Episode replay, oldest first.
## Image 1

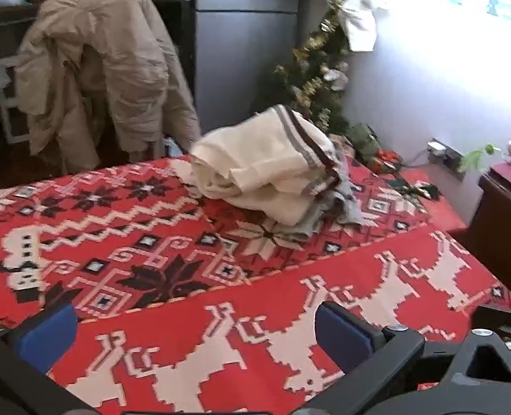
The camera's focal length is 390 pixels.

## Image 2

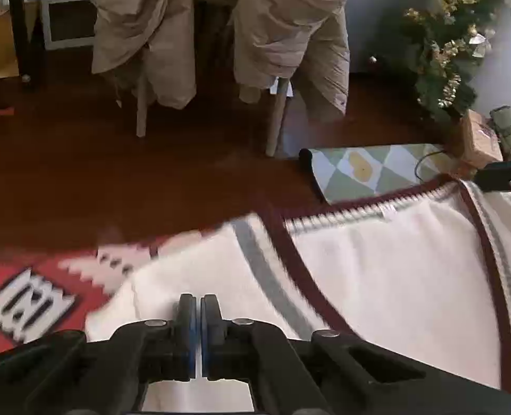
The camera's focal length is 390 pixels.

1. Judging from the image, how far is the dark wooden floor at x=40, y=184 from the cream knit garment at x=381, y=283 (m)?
0.917
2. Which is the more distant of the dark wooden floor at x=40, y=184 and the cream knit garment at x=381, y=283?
dark wooden floor
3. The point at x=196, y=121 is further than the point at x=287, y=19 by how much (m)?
0.435
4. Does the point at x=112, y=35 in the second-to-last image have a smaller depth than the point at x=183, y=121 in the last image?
Yes
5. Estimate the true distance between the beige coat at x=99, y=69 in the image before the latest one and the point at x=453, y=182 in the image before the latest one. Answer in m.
1.198
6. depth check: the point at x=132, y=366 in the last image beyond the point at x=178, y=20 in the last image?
No
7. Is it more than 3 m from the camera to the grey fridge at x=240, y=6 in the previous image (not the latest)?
No
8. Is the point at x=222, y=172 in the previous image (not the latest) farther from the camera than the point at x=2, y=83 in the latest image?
No
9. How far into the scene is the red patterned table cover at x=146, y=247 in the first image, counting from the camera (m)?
0.459
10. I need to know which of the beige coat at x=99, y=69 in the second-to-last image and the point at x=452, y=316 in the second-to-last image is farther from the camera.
beige coat at x=99, y=69 in the second-to-last image
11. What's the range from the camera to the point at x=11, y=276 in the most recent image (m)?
0.159
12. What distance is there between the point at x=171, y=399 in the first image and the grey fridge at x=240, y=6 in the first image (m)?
1.622
